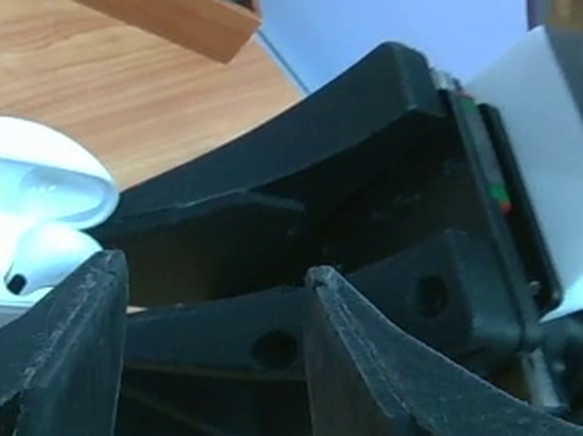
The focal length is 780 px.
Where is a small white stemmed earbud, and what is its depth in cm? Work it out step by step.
Location: (54, 250)
Endpoints: (7, 284), (75, 230)
Size in the image = sqrt((75 - 7)^2 + (284 - 230)^2) = 87 px
Physical size ≈ 1.9 cm
Distance = focal length * physical size / size in the image = 780 * 1.9 / 87 = 17.0 cm
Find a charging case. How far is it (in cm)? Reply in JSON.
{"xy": [14, 175], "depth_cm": 16.0}
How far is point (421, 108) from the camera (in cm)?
15.8
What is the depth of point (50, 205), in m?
0.169
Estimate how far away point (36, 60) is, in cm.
48.3
